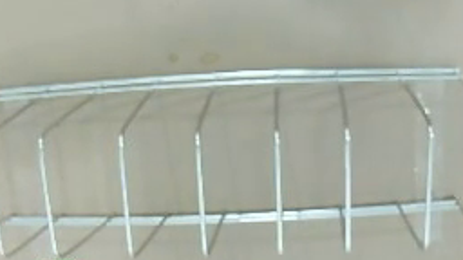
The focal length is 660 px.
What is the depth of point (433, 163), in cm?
41.1
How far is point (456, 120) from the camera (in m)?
0.404
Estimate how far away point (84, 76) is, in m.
0.401
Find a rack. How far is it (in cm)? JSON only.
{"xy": [349, 147], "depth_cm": 37.7}
